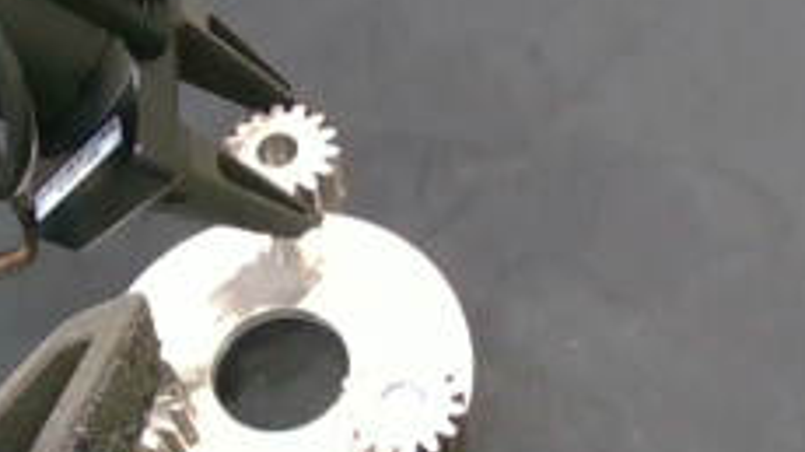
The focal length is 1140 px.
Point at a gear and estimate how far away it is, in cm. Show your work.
Location: (407, 443)
Opposite edges: (356, 434), (465, 429)
Size in pixels = √((465 - 356)² + (434 - 429)²) = 109 px
Real size ≈ 3.7 cm
Distance = focal length × real size / size in pixels = 1140 × 3.7 / 109 = 38.7 cm
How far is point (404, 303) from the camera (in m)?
0.425
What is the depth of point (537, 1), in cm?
50.6
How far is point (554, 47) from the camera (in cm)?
49.2
